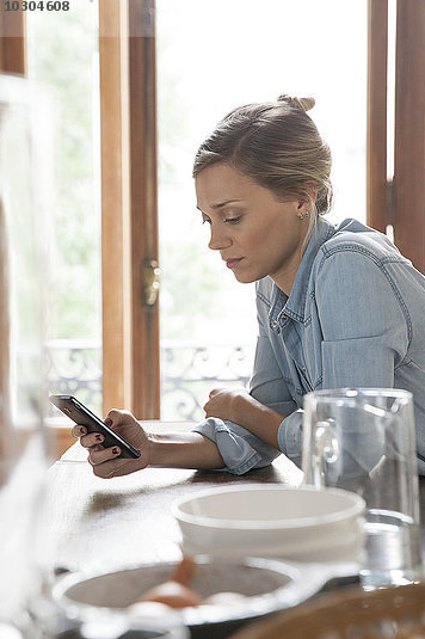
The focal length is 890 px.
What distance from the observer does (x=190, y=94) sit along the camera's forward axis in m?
2.87

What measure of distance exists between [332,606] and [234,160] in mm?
1232

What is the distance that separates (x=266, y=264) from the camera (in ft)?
5.54

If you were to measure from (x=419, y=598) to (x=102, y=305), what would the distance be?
7.95 feet

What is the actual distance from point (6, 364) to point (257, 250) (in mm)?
1171

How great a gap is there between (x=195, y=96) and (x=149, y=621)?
260 cm

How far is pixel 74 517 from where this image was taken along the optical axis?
1096 millimetres

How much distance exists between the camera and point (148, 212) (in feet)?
9.39

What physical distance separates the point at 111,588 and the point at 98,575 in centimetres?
1

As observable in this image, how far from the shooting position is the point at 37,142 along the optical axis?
513 mm

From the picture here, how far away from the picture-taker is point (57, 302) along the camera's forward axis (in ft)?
9.32

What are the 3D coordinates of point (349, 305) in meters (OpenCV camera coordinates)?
(0.21, -0.02, 1.35)

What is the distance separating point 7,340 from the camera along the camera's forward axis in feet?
1.69

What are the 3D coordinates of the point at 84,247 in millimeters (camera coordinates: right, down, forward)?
(-419, -234, 2900)

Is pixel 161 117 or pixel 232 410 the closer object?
pixel 232 410

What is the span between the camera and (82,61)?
2.84 meters

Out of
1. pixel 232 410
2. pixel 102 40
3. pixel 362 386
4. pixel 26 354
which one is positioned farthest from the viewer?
pixel 102 40

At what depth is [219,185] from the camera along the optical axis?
164 cm

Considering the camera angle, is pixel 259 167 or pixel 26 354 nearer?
pixel 26 354

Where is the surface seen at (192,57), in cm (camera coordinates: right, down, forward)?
(-6, -85, 286)

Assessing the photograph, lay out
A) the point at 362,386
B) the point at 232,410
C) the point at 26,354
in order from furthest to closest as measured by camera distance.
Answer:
1. the point at 232,410
2. the point at 362,386
3. the point at 26,354

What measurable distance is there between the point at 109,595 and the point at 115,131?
7.77 feet

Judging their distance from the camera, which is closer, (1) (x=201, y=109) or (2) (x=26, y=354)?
(2) (x=26, y=354)
